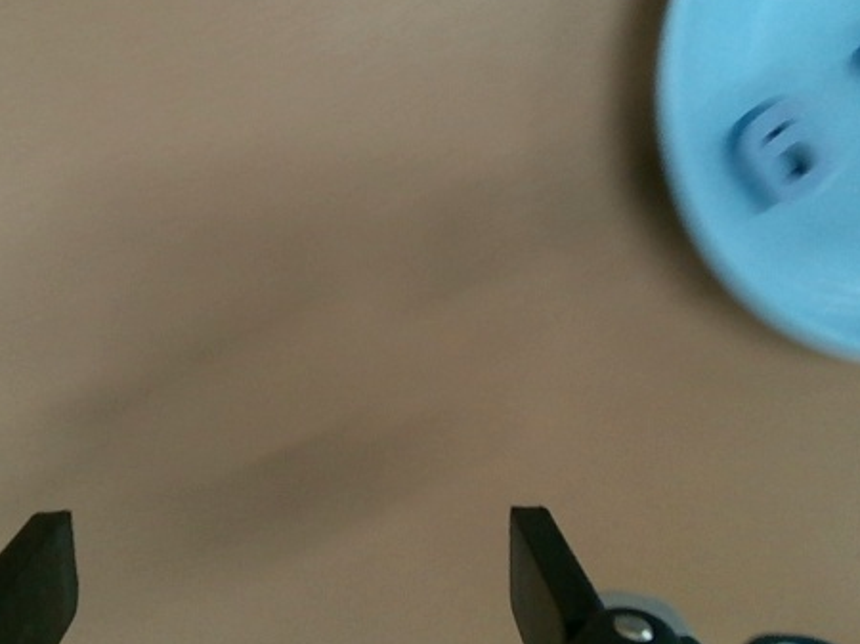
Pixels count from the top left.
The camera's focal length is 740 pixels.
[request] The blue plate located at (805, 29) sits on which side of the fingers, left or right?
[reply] right
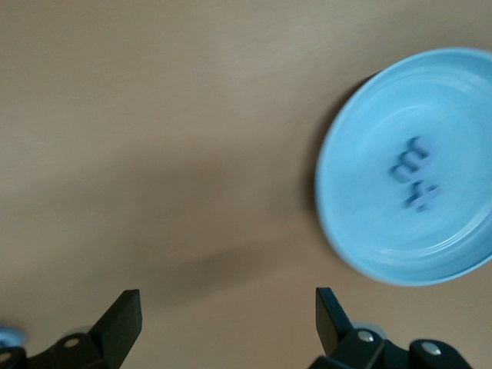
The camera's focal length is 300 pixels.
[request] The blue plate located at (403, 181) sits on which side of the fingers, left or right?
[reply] right
